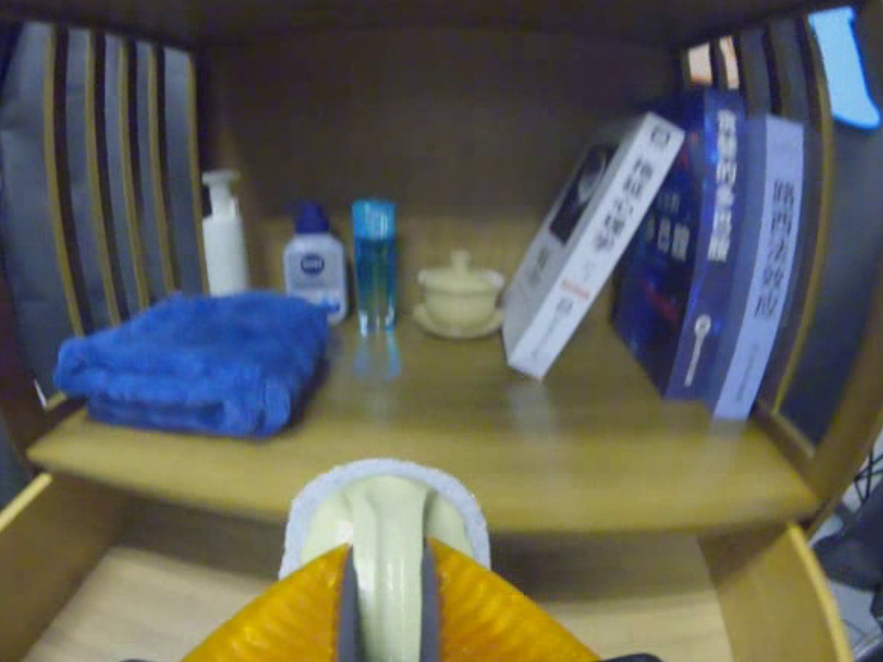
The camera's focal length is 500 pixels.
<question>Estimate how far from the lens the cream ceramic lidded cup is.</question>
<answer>Close to 42.9 cm.</answer>
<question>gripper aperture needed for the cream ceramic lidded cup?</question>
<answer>About 7.5 cm, judging by the image.</answer>
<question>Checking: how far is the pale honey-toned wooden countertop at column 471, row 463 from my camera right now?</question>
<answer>The depth is 29.1 cm.</answer>
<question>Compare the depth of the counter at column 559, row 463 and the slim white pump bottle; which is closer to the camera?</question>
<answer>That would be the counter.</answer>
